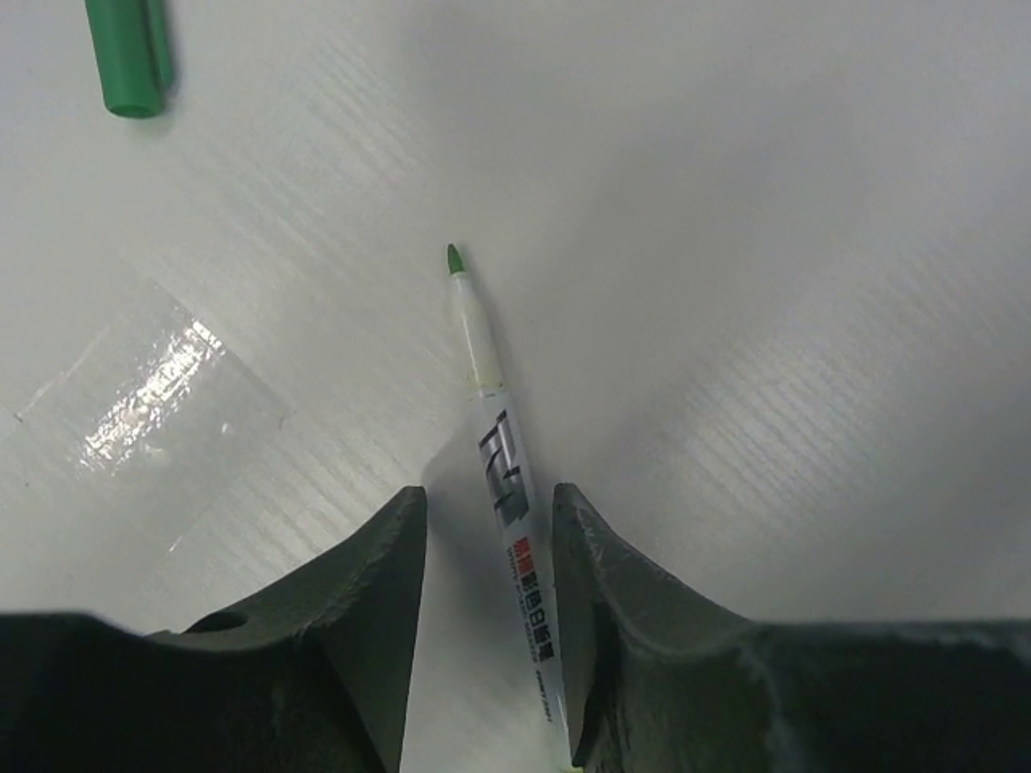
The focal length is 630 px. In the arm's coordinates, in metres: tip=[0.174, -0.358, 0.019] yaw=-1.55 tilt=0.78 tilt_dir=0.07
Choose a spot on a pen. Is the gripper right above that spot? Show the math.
Pen: at (500, 442)
Where the gripper would land: (489, 497)
Offset right in the image ≈ 0.002 m
Offset up in the image ≈ 0.013 m
Image right, in the arm's axes = (cos(yaw), sin(yaw)) = (cos(-1.55), sin(-1.55)) = (0.021, -1.000)
Image up, in the arm's axes = (-sin(yaw), cos(yaw)) = (1.000, 0.021)
Move = offset right × image right + offset up × image up = 0.002 × (0.021, -1.000) + 0.013 × (1.000, 0.021) = (0.013, -0.002) m
New position = tip + move = (0.174, -0.358) + (0.013, -0.002) = (0.187, -0.360) m
Distance to move = √(0.013² + (-0.002)²) = 0.013 m
Lined up (within 0.02 m)? 0.013 < 0.02, so yes
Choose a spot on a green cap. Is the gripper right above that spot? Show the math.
Green cap: at (131, 36)
Where the gripper would land: (489, 497)
Offset right in the image ≈ -0.080 m
Offset up in the image ≈ 0.104 m
Image right, in the arm's axes = (cos(yaw), sin(yaw)) = (cos(-1.55), sin(-1.55)) = (0.021, -1.000)
Image up, in the arm's axes = (-sin(yaw), cos(yaw)) = (1.000, 0.021)
Move = offset right × image right + offset up × image up = -0.080 × (0.021, -1.000) + 0.104 × (1.000, 0.021) = (0.102, 0.082) m
New position = tip + move = (0.174, -0.358) + (0.102, 0.082) = (0.276, -0.276) m
Distance to move = √(0.102² + 0.082²) = 0.131 m
Lined up (within 0.02 m)? 0.131 ≥ 0.02, so no
